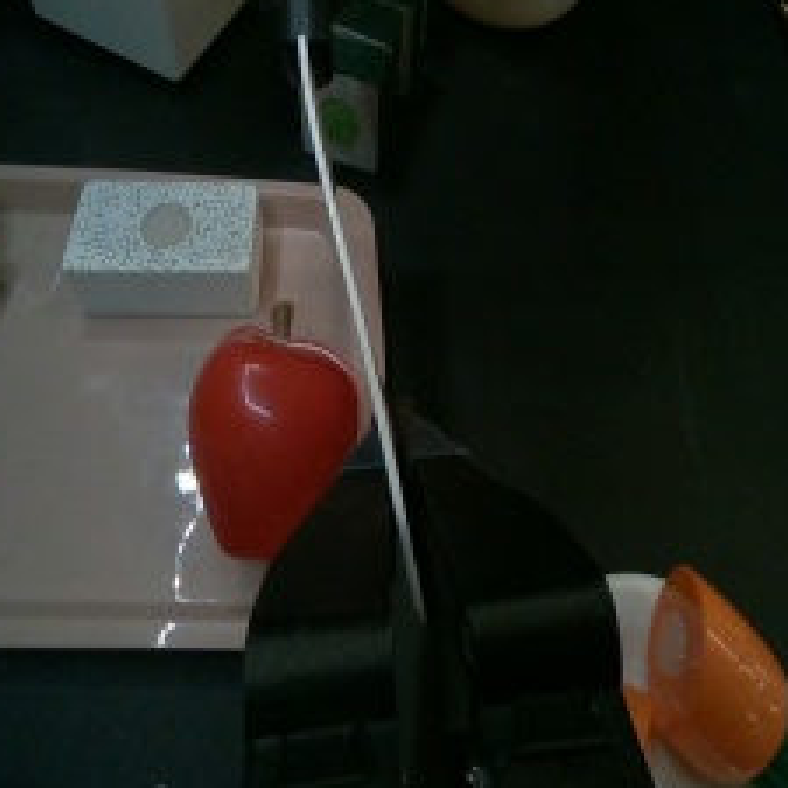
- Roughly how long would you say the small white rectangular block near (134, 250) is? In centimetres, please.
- roughly 7.6 cm
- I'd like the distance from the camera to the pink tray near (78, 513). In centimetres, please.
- roughly 20.1 cm
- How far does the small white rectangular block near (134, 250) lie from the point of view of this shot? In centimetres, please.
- roughly 22.0 cm
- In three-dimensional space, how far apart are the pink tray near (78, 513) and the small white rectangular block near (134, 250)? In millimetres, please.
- roughly 79 mm
